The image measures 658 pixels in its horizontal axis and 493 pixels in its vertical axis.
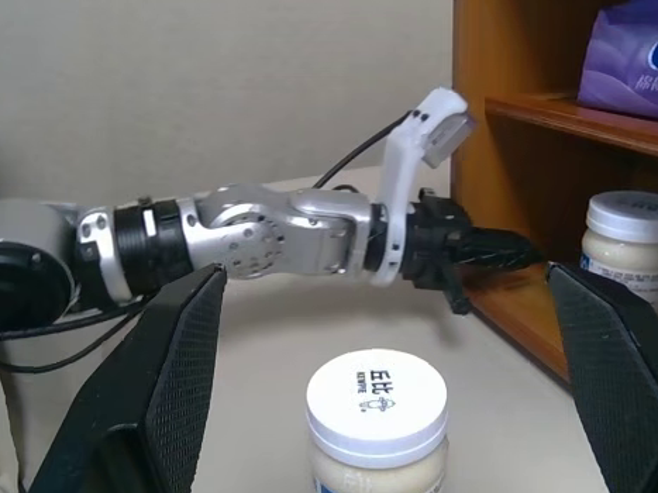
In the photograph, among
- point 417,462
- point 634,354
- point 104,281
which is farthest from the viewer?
point 104,281

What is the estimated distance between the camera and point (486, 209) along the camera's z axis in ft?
1.349

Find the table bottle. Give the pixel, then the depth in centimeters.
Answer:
(376, 441), 19.6 centimeters

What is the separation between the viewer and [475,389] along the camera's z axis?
36.5cm

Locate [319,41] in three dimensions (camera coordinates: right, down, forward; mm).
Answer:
(-17, -359, 971)

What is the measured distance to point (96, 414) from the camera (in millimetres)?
69

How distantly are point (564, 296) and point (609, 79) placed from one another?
268mm

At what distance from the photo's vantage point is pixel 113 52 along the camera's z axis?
0.903 meters

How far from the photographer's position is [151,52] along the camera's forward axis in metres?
0.915

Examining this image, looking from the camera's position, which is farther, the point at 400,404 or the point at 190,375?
the point at 400,404

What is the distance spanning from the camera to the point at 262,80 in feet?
3.186

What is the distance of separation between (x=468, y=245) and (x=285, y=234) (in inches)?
4.88

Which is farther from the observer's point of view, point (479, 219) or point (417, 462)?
point (479, 219)

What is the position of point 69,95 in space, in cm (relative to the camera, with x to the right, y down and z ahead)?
(-42.2, -24.7, 91.0)

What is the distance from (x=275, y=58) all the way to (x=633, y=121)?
0.761 metres

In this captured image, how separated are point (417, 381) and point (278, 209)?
161mm

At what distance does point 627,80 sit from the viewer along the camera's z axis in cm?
30.8

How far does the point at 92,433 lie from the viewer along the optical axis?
0.066 m
